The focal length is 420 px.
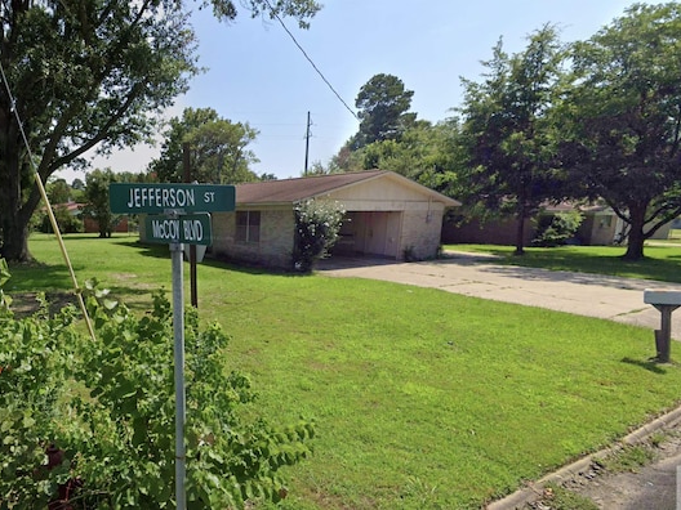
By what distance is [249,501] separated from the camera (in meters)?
2.62

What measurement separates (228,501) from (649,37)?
2323 centimetres

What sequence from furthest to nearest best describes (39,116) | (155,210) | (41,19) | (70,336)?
(39,116)
(41,19)
(70,336)
(155,210)

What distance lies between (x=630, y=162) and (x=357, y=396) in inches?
737

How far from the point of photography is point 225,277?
39.8 feet

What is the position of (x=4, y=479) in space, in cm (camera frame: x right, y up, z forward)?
(-152, -102, 182)

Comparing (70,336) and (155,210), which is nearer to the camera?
(155,210)

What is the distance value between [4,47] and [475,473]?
1505 cm

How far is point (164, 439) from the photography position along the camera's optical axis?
184cm

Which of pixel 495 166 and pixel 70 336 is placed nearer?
pixel 70 336

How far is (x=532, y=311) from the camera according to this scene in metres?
8.83

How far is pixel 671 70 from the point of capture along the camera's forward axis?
17400mm

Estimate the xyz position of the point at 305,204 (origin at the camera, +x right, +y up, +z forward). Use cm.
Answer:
(-117, 165, 1366)

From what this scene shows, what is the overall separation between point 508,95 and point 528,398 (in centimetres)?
2017

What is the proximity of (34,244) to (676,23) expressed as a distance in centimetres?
3258

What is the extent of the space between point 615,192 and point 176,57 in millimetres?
17829

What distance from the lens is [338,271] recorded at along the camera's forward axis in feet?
47.5

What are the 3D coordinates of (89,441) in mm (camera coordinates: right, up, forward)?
(-1174, -872, 1904)

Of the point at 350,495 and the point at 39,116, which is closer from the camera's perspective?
the point at 350,495

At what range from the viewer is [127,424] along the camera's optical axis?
7.02ft

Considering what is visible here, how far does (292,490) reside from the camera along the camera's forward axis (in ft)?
9.04

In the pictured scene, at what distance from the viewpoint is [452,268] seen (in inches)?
626

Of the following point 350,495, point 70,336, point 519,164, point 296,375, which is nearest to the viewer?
point 70,336
